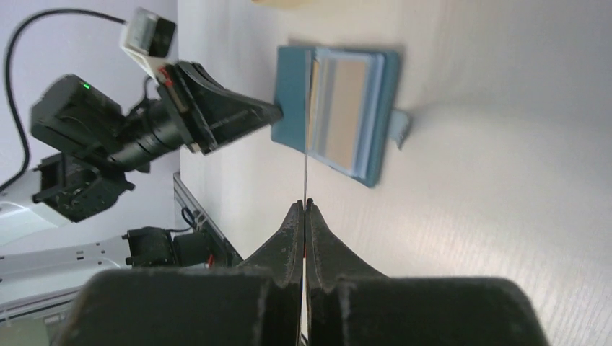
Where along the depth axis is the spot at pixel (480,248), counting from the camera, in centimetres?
18.4

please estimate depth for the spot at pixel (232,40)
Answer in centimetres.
44.6

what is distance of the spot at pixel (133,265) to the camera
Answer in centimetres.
49.4

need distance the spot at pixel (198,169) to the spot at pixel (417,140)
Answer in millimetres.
539

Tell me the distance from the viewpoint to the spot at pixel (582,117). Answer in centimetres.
13.9

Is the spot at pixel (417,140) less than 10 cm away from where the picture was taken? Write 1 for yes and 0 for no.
0

